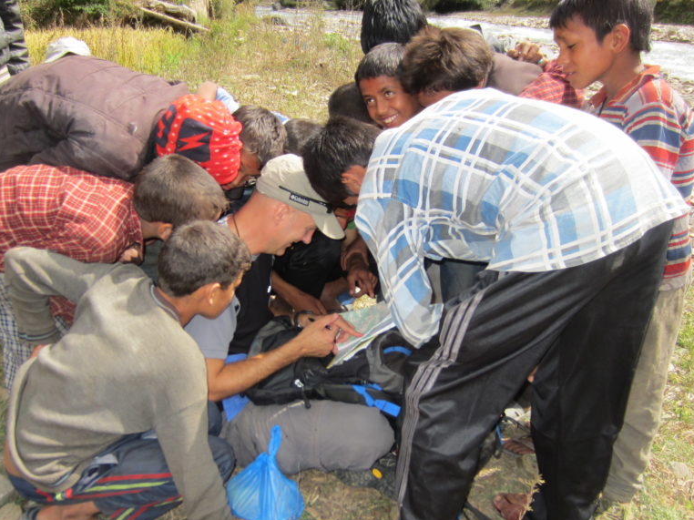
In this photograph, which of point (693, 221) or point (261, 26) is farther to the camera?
point (261, 26)

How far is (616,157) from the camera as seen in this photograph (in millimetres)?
1454

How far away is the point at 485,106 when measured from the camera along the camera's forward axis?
1568mm

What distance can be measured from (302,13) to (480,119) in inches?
495

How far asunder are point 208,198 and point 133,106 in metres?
0.55

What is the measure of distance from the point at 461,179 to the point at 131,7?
1269 cm

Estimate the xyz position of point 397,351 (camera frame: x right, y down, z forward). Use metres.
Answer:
(0.19, 0.34, 2.06)

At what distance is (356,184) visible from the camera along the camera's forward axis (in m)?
1.94

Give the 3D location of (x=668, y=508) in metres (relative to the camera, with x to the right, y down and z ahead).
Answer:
(1.27, 0.99, 2.24)

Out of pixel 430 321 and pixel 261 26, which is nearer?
pixel 430 321

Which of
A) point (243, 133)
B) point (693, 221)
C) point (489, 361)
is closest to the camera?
point (489, 361)

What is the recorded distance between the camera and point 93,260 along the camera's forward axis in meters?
1.88

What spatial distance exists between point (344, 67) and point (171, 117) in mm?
7592

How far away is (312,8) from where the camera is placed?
10.2m

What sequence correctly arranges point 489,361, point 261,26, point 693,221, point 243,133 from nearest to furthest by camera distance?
point 489,361 → point 243,133 → point 693,221 → point 261,26

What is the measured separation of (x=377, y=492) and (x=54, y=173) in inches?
69.1

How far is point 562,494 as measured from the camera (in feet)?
5.99

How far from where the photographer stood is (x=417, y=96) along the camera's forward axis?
2569mm

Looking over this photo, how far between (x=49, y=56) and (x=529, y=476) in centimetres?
281

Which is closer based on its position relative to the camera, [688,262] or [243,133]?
[688,262]

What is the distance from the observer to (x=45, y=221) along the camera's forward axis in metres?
1.89

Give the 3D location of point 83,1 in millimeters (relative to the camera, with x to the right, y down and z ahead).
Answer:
(-5662, -5538, 11891)

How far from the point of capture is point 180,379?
1592 mm
